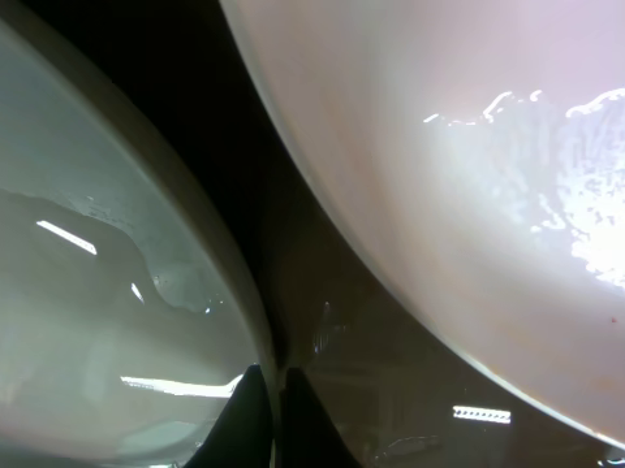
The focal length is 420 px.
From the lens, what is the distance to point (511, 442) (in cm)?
10.9

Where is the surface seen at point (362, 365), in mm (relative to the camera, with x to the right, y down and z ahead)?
(12, 31, 101)

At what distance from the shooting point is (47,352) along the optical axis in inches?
4.45

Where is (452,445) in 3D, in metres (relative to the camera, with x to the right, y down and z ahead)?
(0.036, 0.055, 0.113)

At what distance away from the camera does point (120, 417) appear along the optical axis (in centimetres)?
12.3

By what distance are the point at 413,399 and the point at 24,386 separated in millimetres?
115

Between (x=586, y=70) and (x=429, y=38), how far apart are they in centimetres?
2.1

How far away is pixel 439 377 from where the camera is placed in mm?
100

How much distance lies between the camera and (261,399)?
0.076 meters

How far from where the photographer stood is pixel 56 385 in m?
0.120

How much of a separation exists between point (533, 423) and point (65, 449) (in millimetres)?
140

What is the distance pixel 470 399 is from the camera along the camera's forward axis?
102mm

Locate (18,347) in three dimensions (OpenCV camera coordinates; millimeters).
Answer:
(-85, 33, 114)

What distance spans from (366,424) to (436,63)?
9.2cm

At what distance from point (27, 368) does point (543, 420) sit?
13.8 cm

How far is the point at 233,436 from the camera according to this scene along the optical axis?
6.2cm

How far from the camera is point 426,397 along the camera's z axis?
0.342 ft
